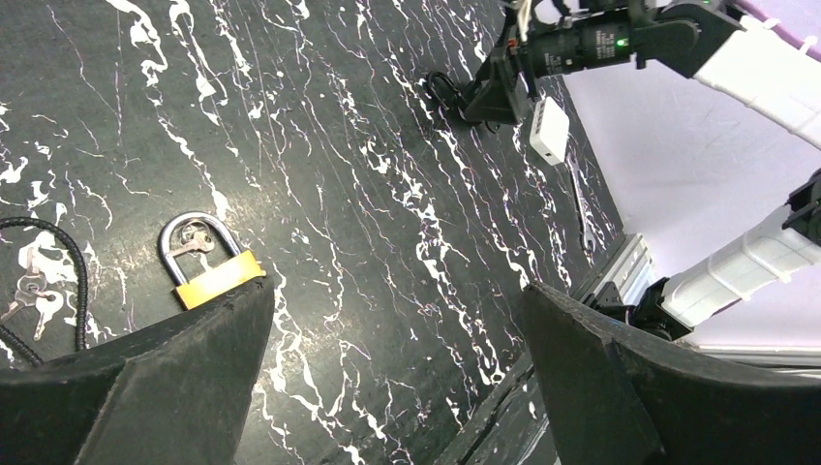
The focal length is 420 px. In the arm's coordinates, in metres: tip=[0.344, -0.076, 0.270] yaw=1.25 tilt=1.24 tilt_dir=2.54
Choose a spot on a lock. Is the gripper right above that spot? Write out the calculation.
Lock: at (237, 270)
Where the gripper would land: (203, 322)
Gap right in the picture ≈ 0.017 m
Gap up in the picture ≈ 0.043 m
Picture right, in the arm's axes = (cos(yaw), sin(yaw)) = (cos(1.25), sin(1.25)) = (0.315, 0.949)
Picture up, in the arm's axes = (-sin(yaw), cos(yaw)) = (-0.949, 0.315)
Move = gap right · picture right + gap up · picture up = 0.017 · (0.315, 0.949) + 0.043 · (-0.949, 0.315) = (-0.035, 0.030) m
Goal = tip + move = (0.344, -0.076) + (-0.035, 0.030) = (0.309, -0.046) m
Length of the move = √((-0.035)² + 0.030²) = 0.046 m
Lined up (within 0.02 m)? 0.046 ≥ 0.02, so no
